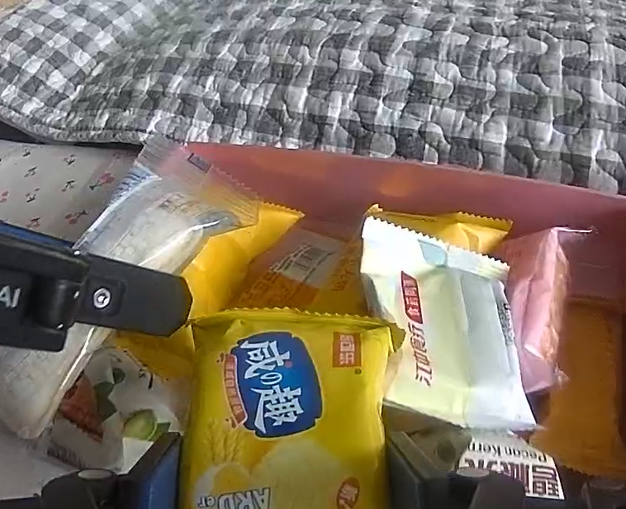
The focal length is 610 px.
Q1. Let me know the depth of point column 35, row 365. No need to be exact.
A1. I'd say 163 mm.

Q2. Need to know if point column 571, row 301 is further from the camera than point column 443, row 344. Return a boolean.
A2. True

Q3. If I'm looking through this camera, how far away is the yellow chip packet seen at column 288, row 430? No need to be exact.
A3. 133 mm or so.

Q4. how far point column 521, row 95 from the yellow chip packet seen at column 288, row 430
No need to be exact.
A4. I'd say 269 mm.

